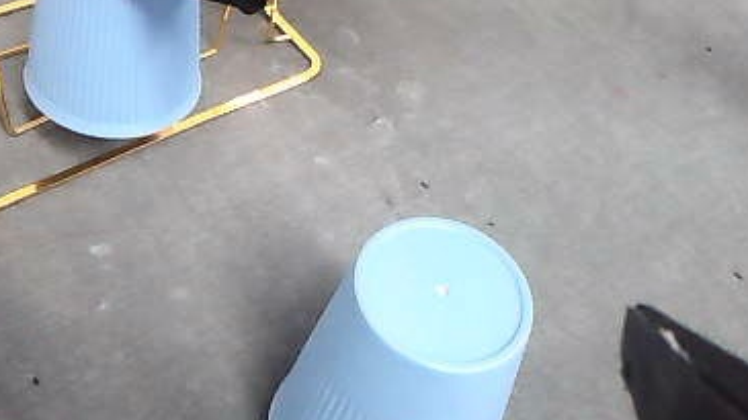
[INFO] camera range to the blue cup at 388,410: 28.7 cm
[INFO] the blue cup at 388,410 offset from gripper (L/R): right 2.6 cm
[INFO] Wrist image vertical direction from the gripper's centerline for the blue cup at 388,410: down
